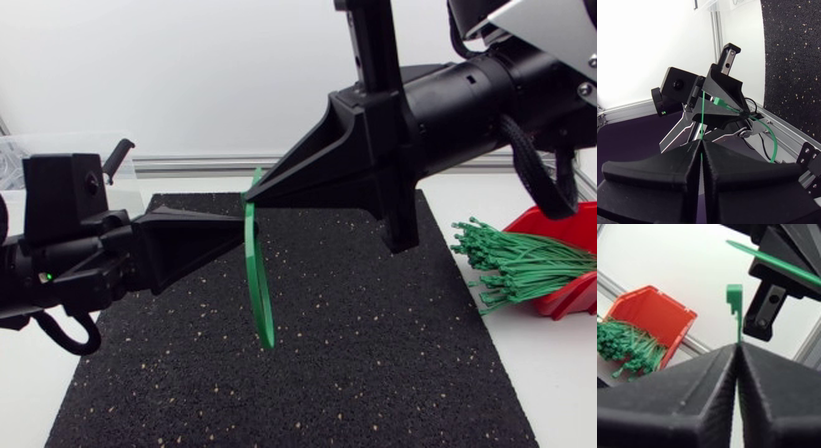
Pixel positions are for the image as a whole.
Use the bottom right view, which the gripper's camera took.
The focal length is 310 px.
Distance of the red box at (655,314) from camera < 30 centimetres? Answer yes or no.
No

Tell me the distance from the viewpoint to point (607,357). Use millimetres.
About 496 millimetres

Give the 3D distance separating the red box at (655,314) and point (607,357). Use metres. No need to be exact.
About 0.26 metres

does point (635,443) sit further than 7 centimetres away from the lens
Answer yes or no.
No

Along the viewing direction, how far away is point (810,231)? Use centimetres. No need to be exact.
About 12 centimetres

